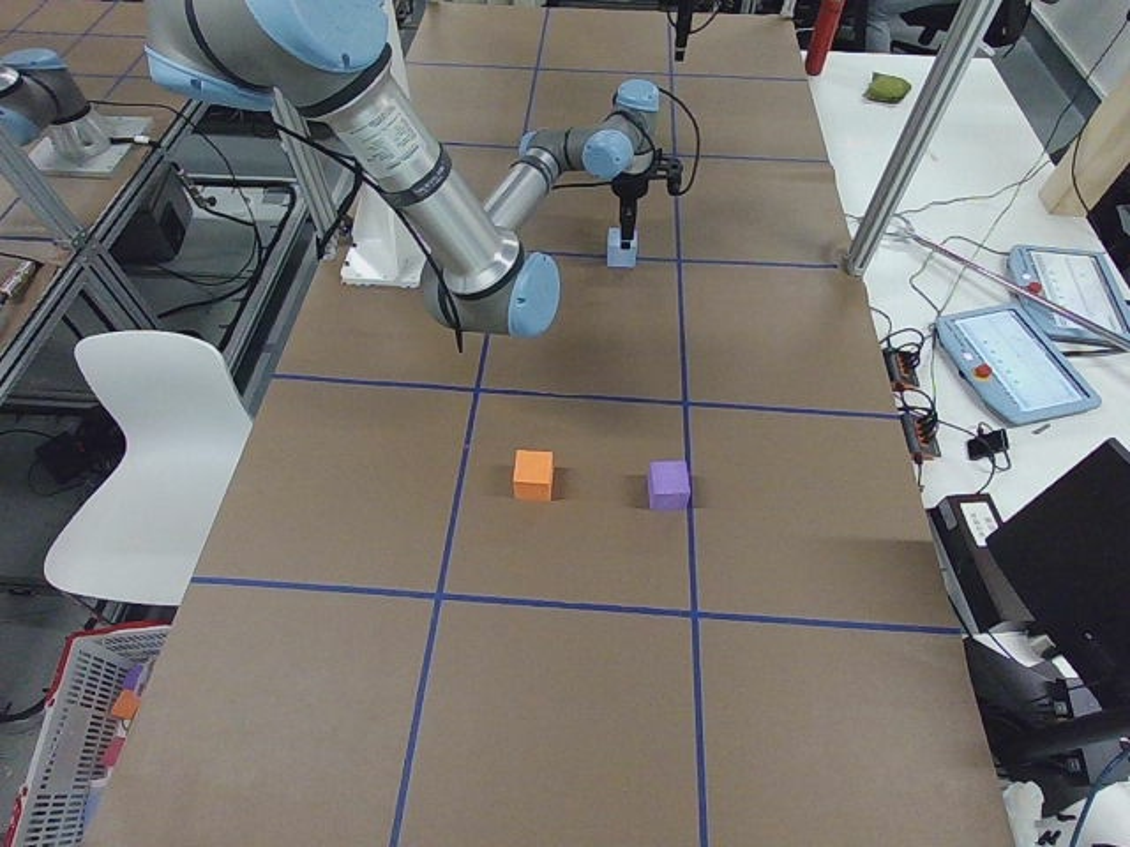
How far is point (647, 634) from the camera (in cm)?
98.4
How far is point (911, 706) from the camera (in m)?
0.926
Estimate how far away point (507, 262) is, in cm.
84.4
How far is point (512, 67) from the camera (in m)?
1.940
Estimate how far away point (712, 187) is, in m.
1.615
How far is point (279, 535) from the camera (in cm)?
107.5
